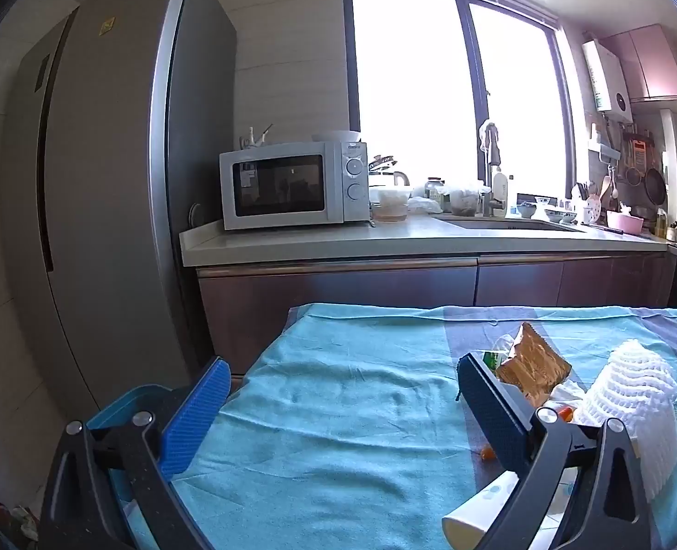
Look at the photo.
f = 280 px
Operator: Please compare pixel (x=156, y=87) and pixel (x=188, y=342) and say which is nearer to the camera.
Robot: pixel (x=156, y=87)
Operator: Would you say pixel (x=513, y=155) or pixel (x=227, y=305) is farther from the camera?
Robot: Pixel (x=513, y=155), it's more distant.
Operator: Which is the closer of the two, pixel (x=249, y=100) or pixel (x=353, y=280)?
Robot: The closer one is pixel (x=353, y=280).
Operator: Estimate how far pixel (x=513, y=155) lies from pixel (x=188, y=342) in the physical scene. No need to be exact.
Robot: It's about 1675 millimetres.
Operator: In this picture, how far from the camera is pixel (x=352, y=174)? No need to be exact.
Robot: Depth: 782 millimetres.
Operator: Tell me the distance between pixel (x=352, y=174) and pixel (x=227, y=305). No need to be exact.
Robot: Just about 495 millimetres.
